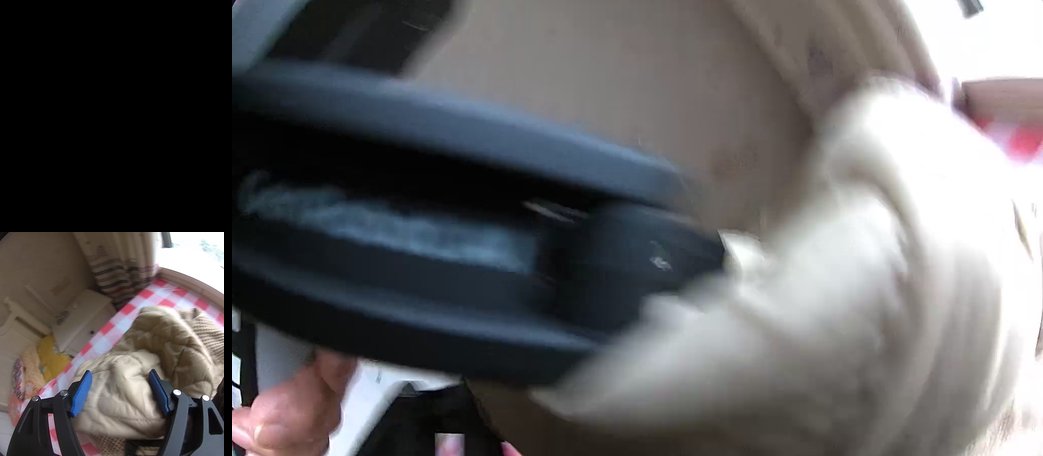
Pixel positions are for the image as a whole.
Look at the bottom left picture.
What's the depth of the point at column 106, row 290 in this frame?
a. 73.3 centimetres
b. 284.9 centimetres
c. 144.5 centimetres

a

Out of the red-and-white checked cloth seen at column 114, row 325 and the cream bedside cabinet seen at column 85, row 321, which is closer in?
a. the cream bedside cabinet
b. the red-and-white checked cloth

b

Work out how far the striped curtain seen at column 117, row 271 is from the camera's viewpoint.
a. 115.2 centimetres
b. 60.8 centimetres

b

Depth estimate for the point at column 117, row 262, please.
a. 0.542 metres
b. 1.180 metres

a

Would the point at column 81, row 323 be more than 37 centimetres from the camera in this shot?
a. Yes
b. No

a

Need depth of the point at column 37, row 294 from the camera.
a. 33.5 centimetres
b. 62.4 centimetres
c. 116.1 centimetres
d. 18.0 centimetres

b

